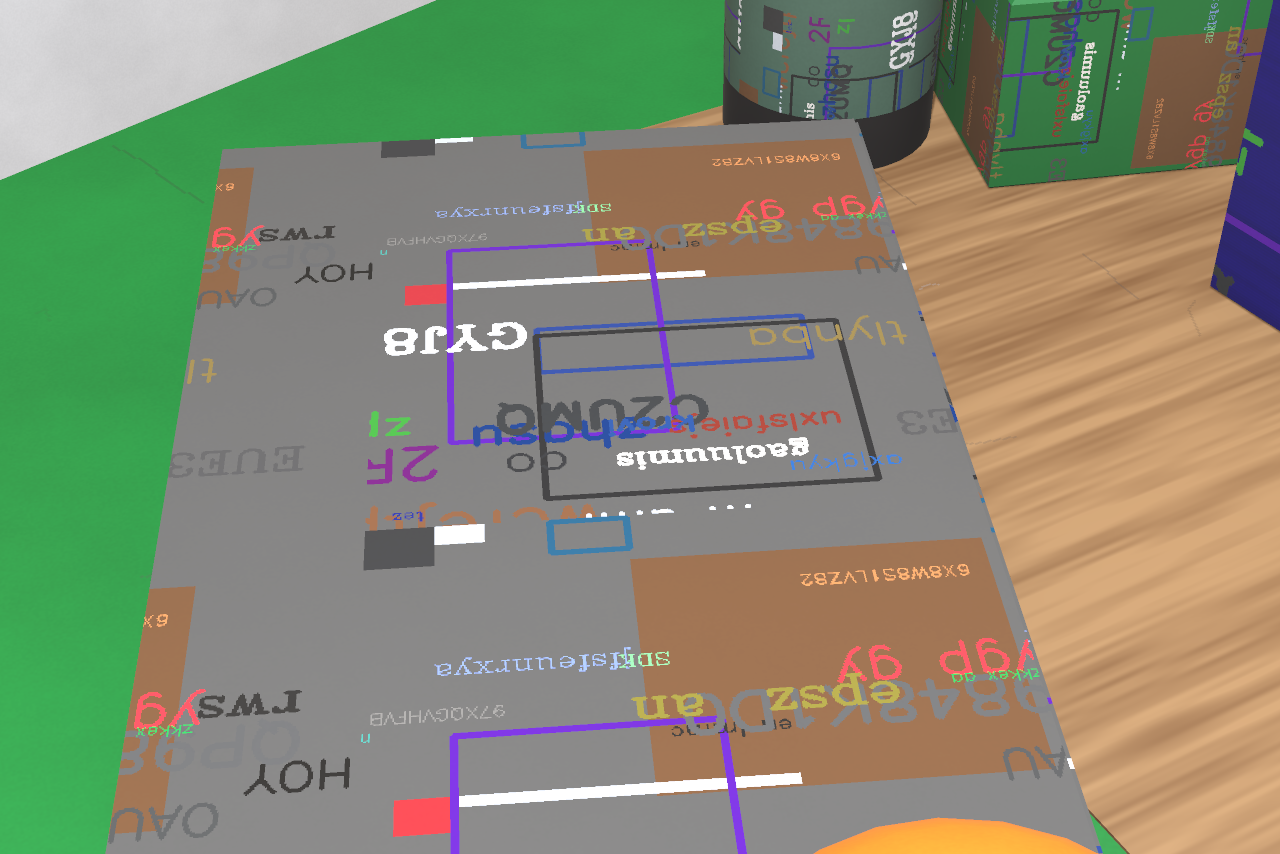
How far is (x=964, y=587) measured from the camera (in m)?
0.324

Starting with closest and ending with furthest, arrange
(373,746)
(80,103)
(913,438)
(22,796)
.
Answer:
(373,746) → (22,796) → (913,438) → (80,103)

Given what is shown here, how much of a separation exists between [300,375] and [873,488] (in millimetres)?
113

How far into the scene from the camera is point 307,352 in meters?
0.376

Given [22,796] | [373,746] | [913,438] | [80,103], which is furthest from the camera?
[80,103]

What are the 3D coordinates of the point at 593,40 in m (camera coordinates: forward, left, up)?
(0.522, 0.013, 0.105)

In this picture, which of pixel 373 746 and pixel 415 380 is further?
pixel 415 380

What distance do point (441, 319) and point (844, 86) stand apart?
125 mm

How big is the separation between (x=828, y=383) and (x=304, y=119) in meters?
0.187

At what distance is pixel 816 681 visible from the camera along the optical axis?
30.7 centimetres

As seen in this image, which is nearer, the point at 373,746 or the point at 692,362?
the point at 373,746

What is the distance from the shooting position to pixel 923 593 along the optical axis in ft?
1.059

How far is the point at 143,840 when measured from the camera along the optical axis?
0.284 m

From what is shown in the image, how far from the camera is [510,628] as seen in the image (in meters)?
0.317

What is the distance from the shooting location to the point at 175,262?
44.0cm

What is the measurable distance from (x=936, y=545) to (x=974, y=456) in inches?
2.21

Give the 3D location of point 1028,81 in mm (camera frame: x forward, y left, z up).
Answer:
(443, -90, 80)

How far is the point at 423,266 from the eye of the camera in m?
0.399

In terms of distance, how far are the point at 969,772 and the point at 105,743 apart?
146 mm

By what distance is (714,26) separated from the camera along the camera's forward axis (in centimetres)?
52.8

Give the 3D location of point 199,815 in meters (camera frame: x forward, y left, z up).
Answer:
(0.287, 0.066, -0.058)

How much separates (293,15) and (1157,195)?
430 mm
